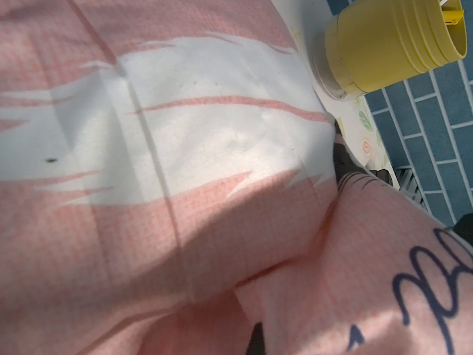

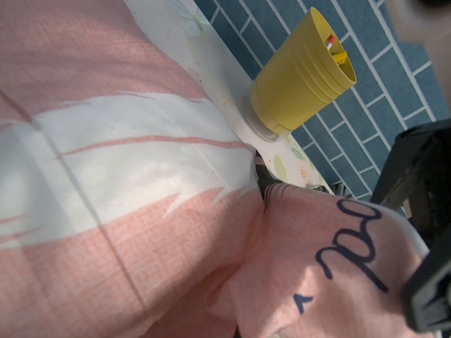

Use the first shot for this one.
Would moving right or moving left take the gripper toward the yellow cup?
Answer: right
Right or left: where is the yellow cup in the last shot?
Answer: right
